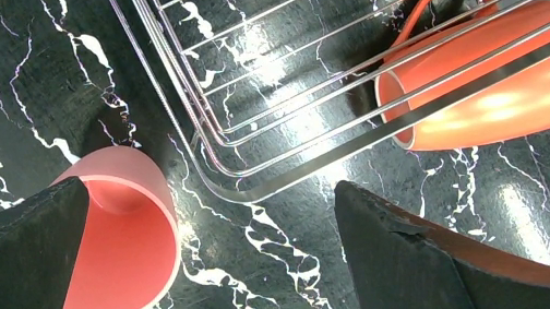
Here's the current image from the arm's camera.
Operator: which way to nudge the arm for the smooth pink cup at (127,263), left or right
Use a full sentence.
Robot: The lateral correction needed for the smooth pink cup at (127,263) is to the left.
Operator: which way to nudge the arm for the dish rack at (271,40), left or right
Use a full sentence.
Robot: The lateral correction needed for the dish rack at (271,40) is to the right.
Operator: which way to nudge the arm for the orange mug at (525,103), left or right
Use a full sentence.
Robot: The lateral correction needed for the orange mug at (525,103) is to the right.
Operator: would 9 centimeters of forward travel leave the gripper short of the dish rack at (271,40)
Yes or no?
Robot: Yes.
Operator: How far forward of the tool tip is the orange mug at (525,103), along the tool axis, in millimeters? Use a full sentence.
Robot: The forward distance from the fingertips along the tool axis to the orange mug at (525,103) is 90 millimeters.
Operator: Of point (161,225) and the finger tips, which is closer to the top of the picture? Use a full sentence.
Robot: The finger tips are closer to the top edge than point (161,225).
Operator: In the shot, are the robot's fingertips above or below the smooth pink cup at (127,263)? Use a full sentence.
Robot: The robot's fingertips appear above the smooth pink cup at (127,263) in the shot.
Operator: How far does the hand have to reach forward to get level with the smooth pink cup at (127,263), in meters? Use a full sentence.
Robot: The axial distance from the jaws to the smooth pink cup at (127,263) is 0.018 meters.
